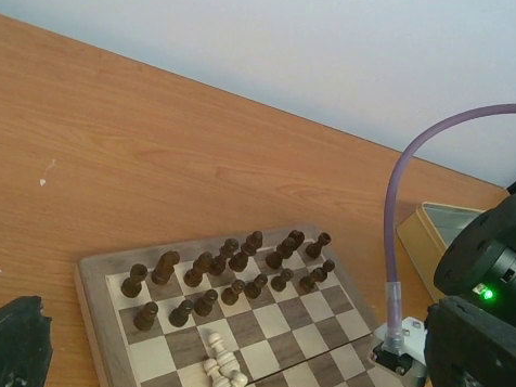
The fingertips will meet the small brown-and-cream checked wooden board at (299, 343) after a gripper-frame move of 5.9 cm right, 24.3 cm down and 22.2 cm forward.
